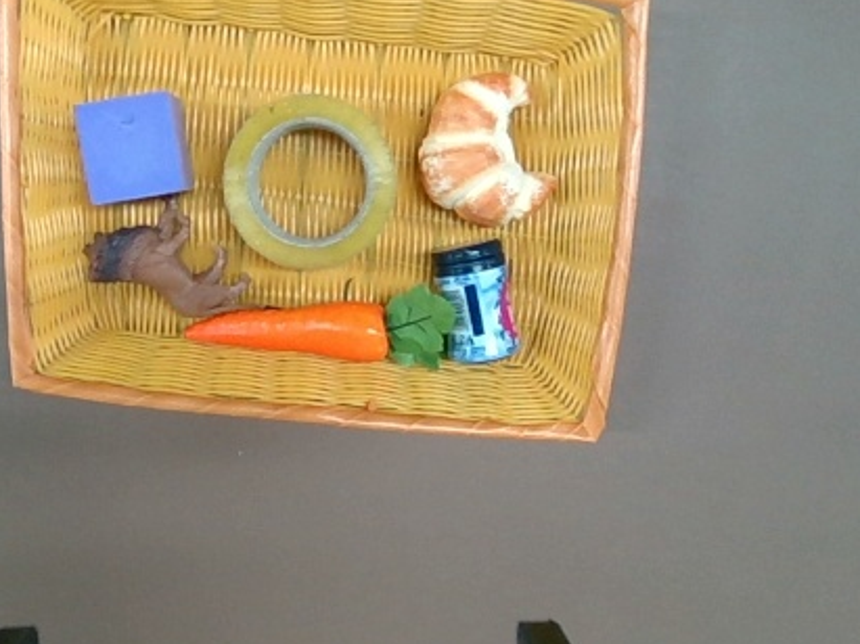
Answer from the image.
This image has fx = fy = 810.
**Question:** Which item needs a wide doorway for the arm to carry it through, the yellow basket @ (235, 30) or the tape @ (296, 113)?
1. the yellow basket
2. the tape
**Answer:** 1. the yellow basket

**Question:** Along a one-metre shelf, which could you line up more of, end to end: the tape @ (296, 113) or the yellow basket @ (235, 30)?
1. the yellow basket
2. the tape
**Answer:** 2. the tape

